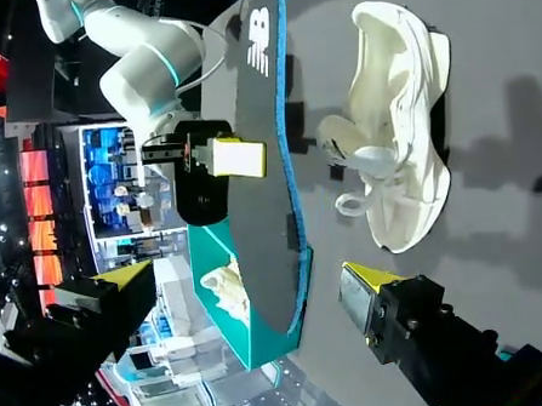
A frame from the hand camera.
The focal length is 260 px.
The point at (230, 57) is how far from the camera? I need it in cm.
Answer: It's roughly 65.1 centimetres from the lens.
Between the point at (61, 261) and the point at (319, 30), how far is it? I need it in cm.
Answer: Somewhere around 652.6 centimetres.
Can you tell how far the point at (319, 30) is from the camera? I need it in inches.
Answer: That's 14.8 inches.
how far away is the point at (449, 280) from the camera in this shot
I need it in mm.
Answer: That's 266 millimetres.
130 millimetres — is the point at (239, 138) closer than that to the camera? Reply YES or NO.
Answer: NO.
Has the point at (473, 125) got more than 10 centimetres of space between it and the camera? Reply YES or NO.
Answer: YES.
